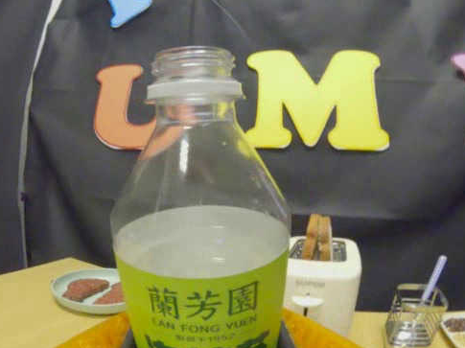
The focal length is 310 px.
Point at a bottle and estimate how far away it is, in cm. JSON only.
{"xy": [199, 218], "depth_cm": 9.5}
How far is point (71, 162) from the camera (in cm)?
80.6
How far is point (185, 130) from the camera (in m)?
0.103
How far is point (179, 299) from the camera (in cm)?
9.4
